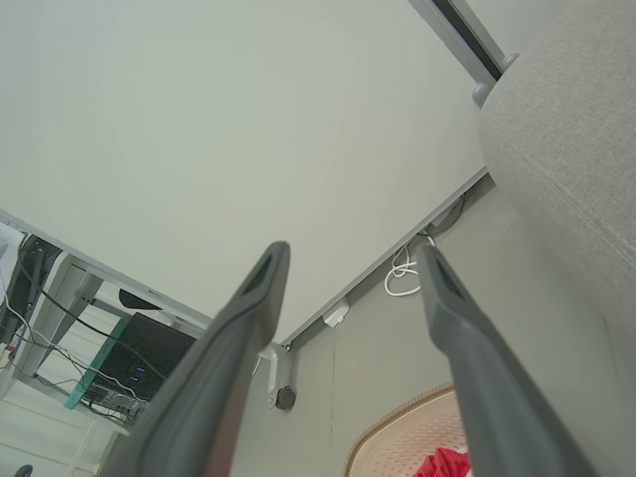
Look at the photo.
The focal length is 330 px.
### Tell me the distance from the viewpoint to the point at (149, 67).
The distance from the camera to the point at (149, 67) comes out to 64.6 cm.

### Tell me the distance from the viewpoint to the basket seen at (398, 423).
The distance from the camera to the basket seen at (398, 423) comes out to 47.2 cm.

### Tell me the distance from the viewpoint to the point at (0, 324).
The distance from the camera to the point at (0, 324) comes out to 116.6 cm.

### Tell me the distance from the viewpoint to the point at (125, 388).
The distance from the camera to the point at (125, 388) comes out to 173.5 cm.

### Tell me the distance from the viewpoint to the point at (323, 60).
The distance from the camera to the point at (323, 60) comes out to 62.2 cm.

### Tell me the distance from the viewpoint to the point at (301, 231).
The distance from the camera to the point at (301, 231) comes out to 84.9 cm.

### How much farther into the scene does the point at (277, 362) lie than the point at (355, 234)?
The front-to-back separation from the point at (355, 234) back to the point at (277, 362) is 21.7 cm.

